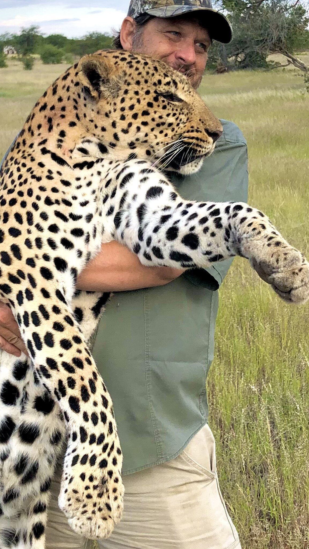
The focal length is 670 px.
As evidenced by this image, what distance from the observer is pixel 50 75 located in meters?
42.7

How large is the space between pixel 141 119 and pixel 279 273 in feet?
3.66

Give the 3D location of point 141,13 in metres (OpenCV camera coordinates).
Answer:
(-0.06, -1.22, 3.08)

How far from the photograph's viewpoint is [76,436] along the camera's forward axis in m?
2.25

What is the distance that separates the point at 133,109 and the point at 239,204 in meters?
0.74

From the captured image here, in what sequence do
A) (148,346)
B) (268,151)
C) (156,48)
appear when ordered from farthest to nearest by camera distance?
(268,151) > (156,48) > (148,346)

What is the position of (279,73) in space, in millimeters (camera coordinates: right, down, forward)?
(6896, -11138, 36905)

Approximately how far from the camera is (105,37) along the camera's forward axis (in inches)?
2174

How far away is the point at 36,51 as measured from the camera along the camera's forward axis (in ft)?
207

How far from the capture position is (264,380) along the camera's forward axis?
447cm

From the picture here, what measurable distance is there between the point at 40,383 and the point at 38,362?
0.18 meters

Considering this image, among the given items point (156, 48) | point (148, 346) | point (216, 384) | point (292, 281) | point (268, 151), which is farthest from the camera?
point (268, 151)

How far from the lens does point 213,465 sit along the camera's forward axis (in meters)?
2.74

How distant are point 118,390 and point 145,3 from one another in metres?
1.75

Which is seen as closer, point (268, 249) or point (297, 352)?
point (268, 249)

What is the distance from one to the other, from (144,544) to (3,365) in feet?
2.87

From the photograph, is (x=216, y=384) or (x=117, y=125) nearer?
(x=117, y=125)

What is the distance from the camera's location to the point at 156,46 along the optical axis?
10.2 feet

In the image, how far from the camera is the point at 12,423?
8.15 ft

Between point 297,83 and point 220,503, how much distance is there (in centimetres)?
2940

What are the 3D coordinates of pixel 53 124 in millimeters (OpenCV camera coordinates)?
(-419, -623, 2746)

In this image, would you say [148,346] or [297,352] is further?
[297,352]

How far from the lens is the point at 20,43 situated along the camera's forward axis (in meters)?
61.4
